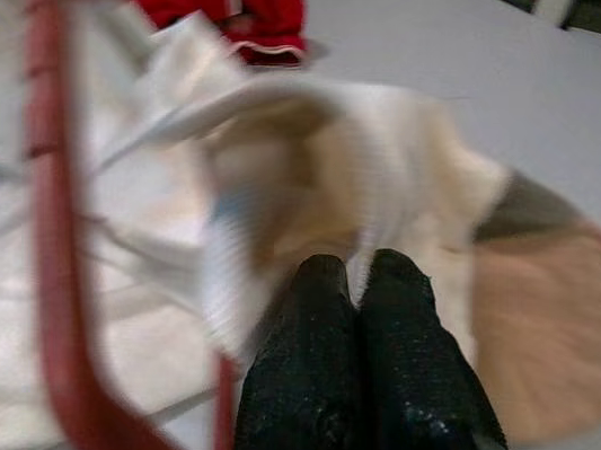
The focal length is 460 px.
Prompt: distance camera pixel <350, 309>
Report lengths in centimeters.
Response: It's about 7.3 centimeters away.

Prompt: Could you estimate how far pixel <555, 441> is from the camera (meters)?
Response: I'd estimate 0.188 meters.

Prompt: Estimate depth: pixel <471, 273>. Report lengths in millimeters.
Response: Its depth is about 223 millimeters.

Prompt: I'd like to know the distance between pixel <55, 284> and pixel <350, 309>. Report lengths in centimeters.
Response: Best guess: 5.3 centimeters.

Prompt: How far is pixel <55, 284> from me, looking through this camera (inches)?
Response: Roughly 3.2 inches.

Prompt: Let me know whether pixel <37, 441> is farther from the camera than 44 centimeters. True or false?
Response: false

